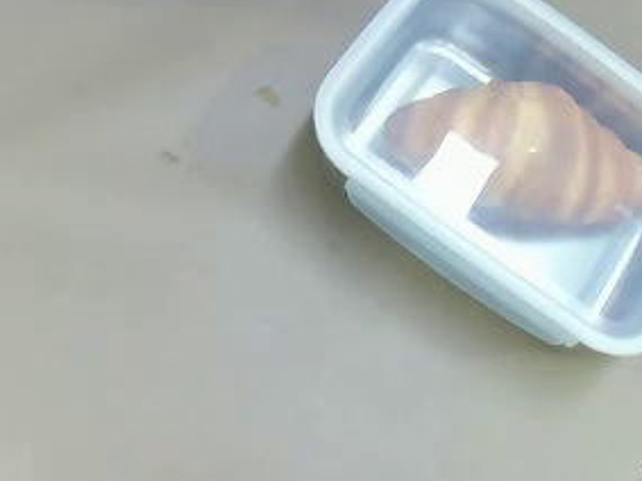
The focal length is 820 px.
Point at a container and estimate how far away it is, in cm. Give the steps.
Location: (520, 157)
Opposite edges: (444, 276), (609, 53)
Span in pixels = sqrt((609 - 444)^2 + (276 - 53)^2) = 277 px
Physical span: about 13.6 cm
Depth = focal length * physical span / span in pixels = 820 * 13.6 / 277 = 40.3 cm
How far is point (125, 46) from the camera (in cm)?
39.9
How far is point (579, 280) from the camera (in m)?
0.421
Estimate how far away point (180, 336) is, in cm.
37.3
